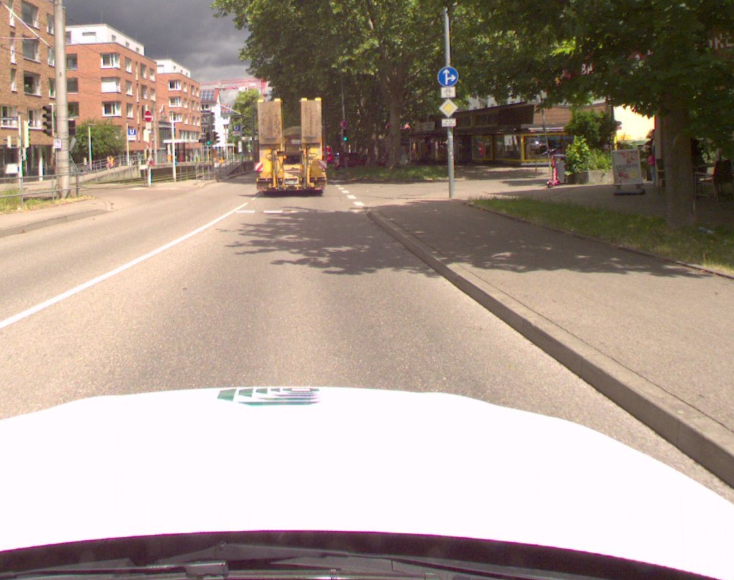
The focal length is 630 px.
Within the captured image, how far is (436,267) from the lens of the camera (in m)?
8.61

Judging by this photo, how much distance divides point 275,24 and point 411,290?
1078 inches

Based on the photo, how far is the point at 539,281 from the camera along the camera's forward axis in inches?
275

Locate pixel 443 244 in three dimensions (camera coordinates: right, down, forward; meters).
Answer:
(1.06, -0.68, 9.62)

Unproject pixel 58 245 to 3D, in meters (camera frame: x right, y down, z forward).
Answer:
(-5.34, -0.67, 10.21)

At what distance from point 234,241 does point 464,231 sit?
4.00 meters

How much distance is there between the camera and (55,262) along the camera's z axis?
28.2ft

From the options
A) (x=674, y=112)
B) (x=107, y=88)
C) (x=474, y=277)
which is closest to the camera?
(x=474, y=277)

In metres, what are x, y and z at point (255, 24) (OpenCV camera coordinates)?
(-5.74, -13.33, 30.10)

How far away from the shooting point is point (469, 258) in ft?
27.8

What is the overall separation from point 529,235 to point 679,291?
162 inches

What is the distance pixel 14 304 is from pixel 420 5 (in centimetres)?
655

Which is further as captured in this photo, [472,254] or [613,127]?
[613,127]

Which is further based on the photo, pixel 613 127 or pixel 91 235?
pixel 613 127

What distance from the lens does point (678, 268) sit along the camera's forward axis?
7.64 meters

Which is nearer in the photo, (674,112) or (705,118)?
(705,118)

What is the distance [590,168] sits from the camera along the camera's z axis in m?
22.4

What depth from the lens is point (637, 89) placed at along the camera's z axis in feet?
27.6

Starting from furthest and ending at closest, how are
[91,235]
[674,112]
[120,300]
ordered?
[91,235]
[674,112]
[120,300]

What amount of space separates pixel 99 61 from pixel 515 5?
6809 cm

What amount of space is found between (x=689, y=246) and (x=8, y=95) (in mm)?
45760

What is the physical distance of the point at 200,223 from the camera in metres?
14.0

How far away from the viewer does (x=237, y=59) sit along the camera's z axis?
3069cm
